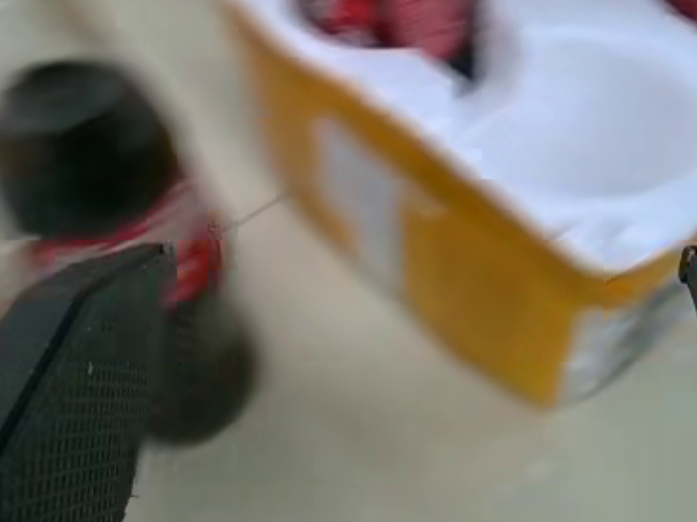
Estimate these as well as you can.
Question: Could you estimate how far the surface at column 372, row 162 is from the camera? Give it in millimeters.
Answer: 222 millimeters

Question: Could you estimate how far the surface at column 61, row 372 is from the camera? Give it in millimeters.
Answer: 69 millimeters

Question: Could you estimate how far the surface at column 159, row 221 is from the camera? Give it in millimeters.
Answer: 187 millimeters

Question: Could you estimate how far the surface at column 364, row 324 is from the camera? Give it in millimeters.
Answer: 280 millimeters

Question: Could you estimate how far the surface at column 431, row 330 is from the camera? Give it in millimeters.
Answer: 272 millimeters

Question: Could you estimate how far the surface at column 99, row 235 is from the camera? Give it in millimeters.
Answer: 178 millimeters

